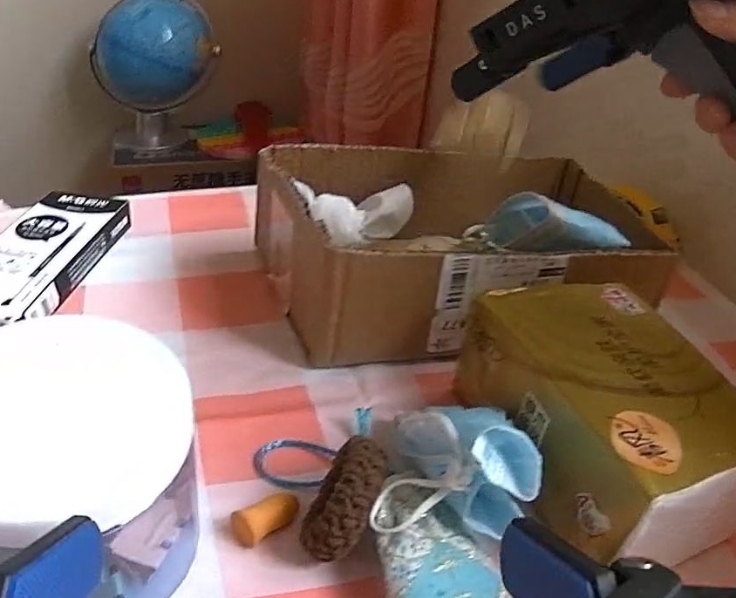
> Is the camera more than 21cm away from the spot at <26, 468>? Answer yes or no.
No.
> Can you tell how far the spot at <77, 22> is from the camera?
104.2cm.
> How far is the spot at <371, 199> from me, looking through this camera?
40.2cm.
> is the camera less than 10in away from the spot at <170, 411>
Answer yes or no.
Yes.
